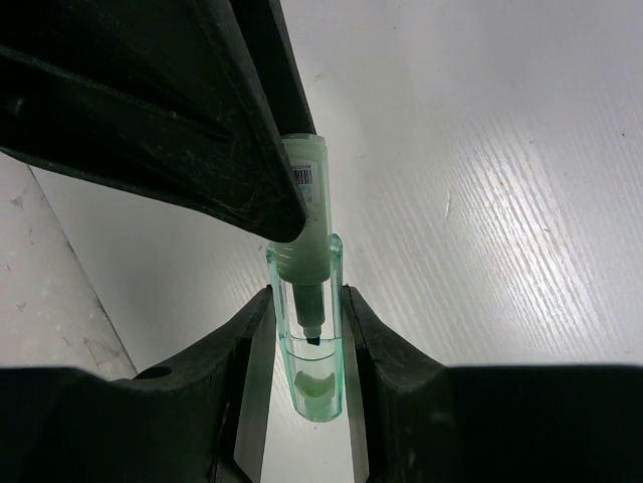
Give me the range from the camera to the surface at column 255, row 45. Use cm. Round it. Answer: ~12cm
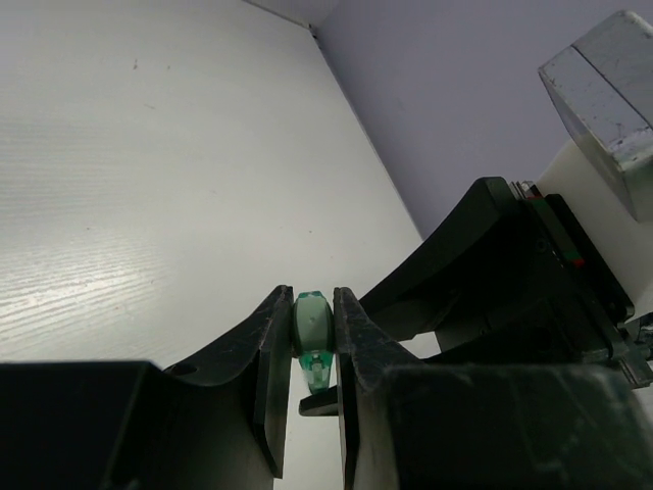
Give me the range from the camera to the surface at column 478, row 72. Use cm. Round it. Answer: ~71cm
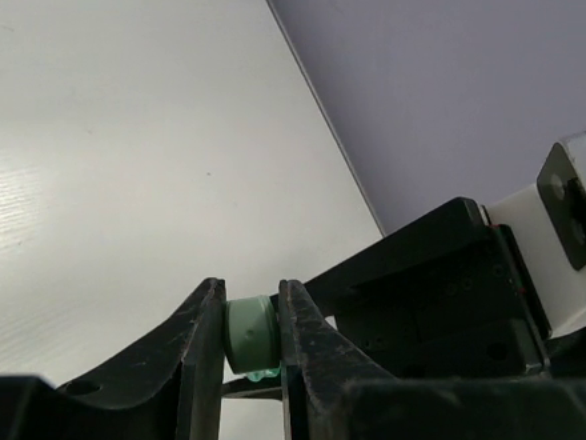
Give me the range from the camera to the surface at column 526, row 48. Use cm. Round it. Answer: ~71cm
